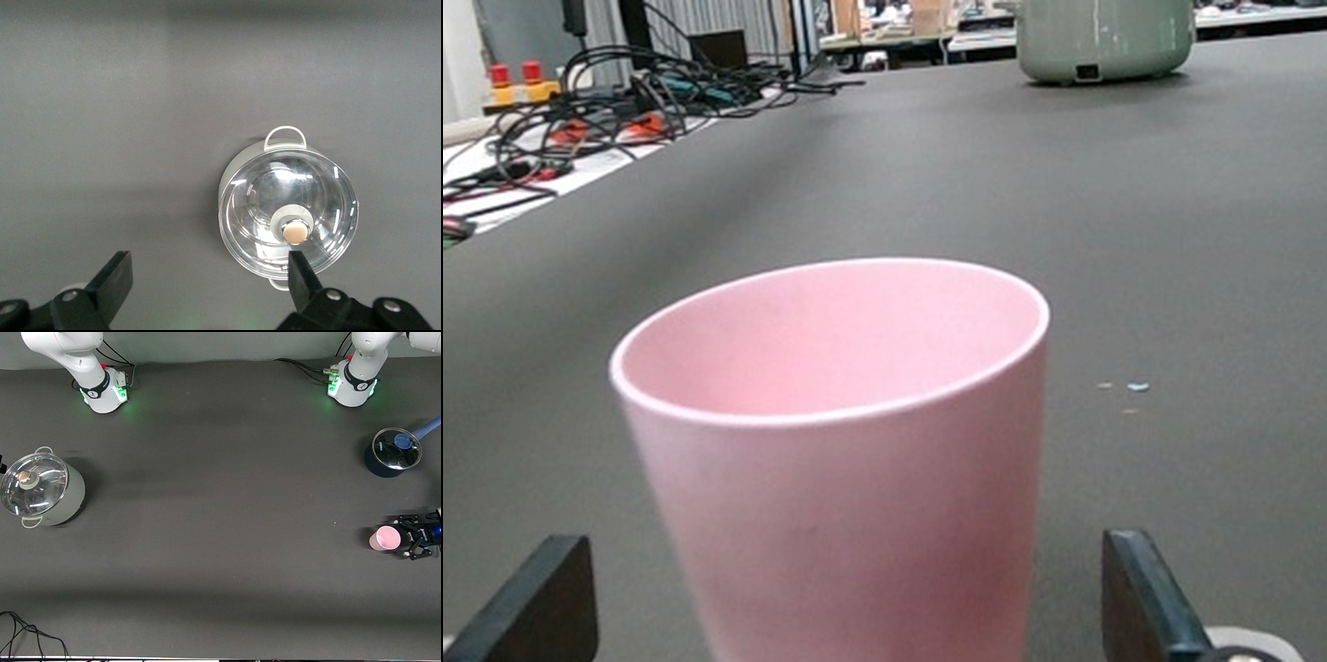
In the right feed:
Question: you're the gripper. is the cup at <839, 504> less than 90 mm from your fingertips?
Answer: yes

